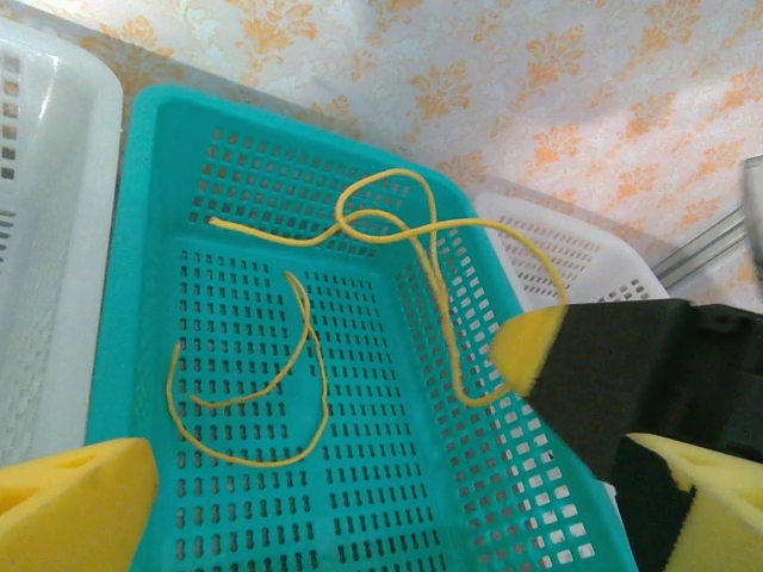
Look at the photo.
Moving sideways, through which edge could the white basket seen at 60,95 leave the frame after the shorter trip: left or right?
left
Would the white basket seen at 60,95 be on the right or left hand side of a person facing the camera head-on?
right
